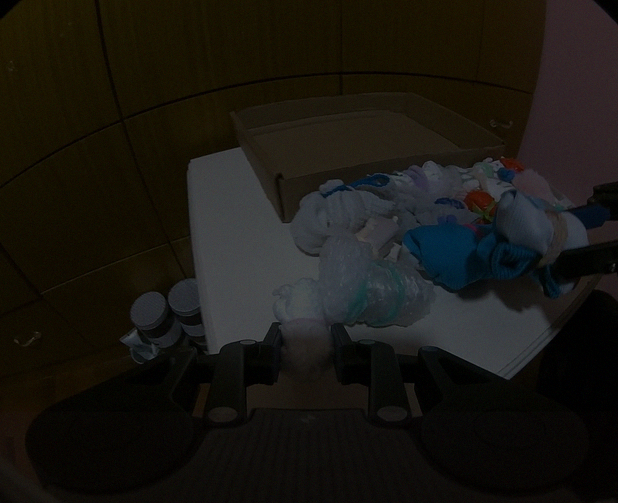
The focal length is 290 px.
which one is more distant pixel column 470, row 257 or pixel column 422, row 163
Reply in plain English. I'd go with pixel column 422, row 163.
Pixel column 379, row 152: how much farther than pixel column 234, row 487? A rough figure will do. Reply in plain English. My estimate is 316 millimetres.
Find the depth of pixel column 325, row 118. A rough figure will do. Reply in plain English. I'd say 417 millimetres.
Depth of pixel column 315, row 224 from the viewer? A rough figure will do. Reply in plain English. Roughly 200 millimetres.
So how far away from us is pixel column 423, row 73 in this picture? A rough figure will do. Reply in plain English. Looks like 400 millimetres.
